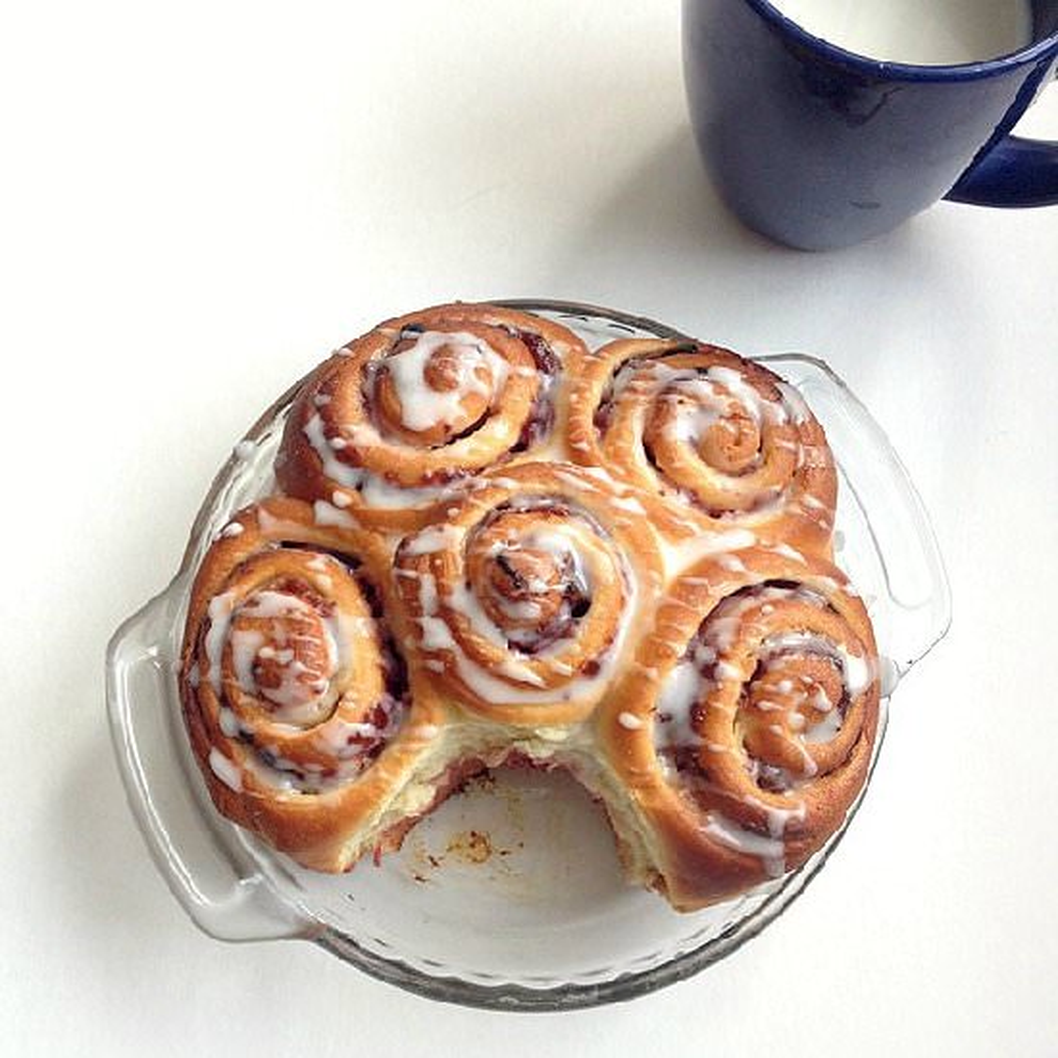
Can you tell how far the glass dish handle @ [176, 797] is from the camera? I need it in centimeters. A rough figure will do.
76 cm
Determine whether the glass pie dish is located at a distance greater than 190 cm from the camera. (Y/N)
N
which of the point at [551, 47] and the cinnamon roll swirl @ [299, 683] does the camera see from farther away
The point at [551, 47]
